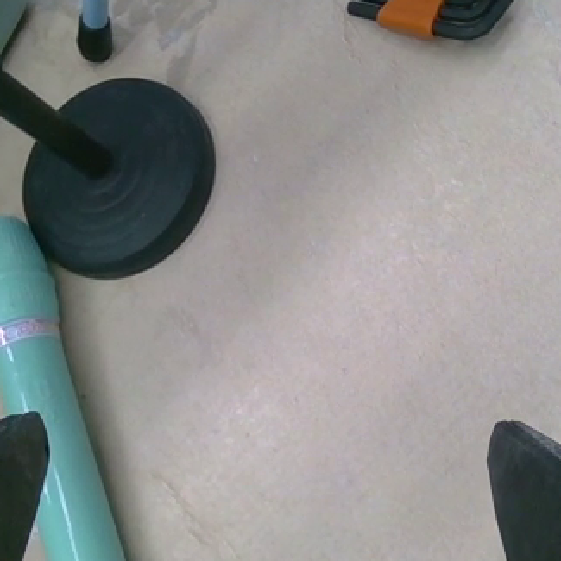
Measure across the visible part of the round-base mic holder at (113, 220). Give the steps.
Physical span ≈ 10.7 cm
Opposite edges: (61, 265), (177, 94)
Span in pixels = √((177 - 61)² + (265 - 94)²) = 207 px
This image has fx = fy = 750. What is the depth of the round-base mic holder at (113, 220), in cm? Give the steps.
Distance = focal length × physical span / span in pixels = 750 × 10.7 / 207 = 38.8 cm
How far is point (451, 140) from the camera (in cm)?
34.7
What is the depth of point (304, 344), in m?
0.347
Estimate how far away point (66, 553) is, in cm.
32.6
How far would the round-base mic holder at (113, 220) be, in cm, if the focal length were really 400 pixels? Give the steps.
Distance = focal length × physical span / span in pixels = 400 × 10.7 / 207 = 20.7 cm
